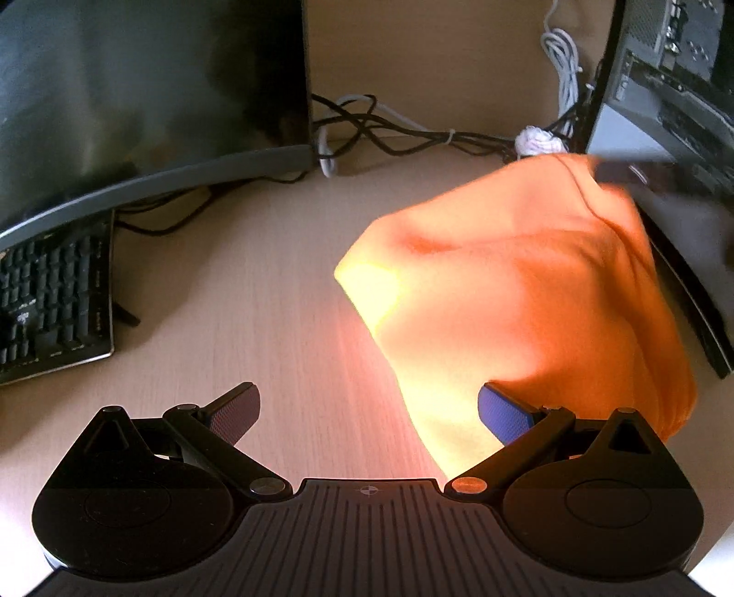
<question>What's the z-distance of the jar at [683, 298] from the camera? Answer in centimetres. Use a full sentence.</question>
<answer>I can't spot any jar.</answer>
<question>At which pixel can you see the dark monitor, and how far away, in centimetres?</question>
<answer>[137, 92], 13.6 cm</answer>
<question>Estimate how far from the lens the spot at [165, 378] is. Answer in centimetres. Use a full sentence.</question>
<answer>Judging by eye, the spot at [165, 378] is 20.0 cm from the camera.</answer>
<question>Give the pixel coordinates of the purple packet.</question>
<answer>The camera can't see the purple packet from here.</answer>
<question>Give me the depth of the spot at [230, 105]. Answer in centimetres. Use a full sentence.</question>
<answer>The estimated depth of the spot at [230, 105] from the camera is 16.2 cm.</answer>
